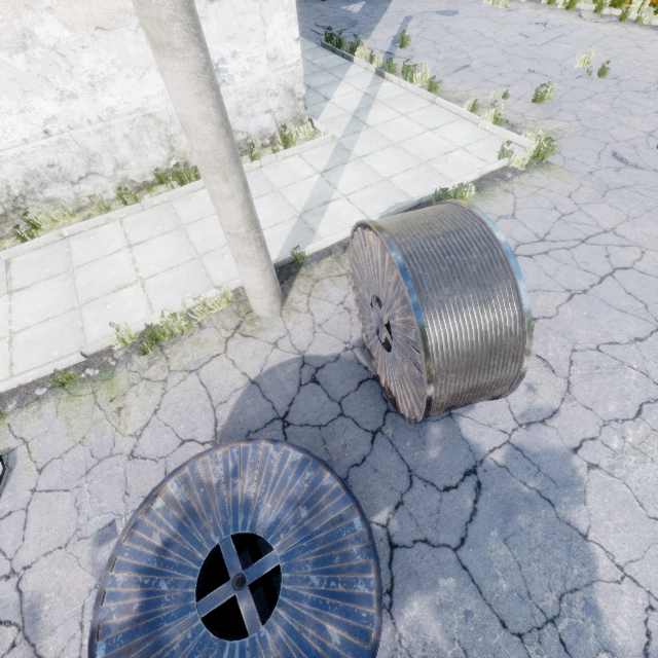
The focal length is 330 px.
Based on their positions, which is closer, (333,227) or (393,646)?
(393,646)

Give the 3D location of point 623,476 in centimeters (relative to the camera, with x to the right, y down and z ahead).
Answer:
(305, 153, 340)

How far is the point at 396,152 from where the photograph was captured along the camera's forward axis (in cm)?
725

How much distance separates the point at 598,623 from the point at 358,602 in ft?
7.30

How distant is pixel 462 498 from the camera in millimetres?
3391

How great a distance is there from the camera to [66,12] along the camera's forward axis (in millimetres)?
4863

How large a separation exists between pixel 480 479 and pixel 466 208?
2.74 metres

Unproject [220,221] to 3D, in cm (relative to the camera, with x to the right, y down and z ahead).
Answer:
(-119, -118, 361)

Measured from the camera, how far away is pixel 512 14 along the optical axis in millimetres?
12109

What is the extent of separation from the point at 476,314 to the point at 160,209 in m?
6.54

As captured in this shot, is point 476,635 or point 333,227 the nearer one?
point 476,635

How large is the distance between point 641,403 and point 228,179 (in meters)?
5.16

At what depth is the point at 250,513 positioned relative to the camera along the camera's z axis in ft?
8.73

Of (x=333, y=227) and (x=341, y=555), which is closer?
(x=341, y=555)

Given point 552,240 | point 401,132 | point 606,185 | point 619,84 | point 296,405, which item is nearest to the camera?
point 296,405

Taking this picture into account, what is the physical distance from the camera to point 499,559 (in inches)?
121

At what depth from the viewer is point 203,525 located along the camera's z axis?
8.63ft

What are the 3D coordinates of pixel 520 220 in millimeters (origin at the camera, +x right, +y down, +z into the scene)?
(3340, -1889, 5730)

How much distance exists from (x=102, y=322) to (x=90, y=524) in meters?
2.85

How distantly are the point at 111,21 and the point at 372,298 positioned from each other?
6.14 meters

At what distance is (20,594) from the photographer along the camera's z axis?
317 centimetres

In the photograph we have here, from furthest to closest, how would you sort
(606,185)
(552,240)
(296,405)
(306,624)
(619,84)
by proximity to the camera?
(619,84) → (606,185) → (552,240) → (296,405) → (306,624)

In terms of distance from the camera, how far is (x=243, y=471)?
285cm
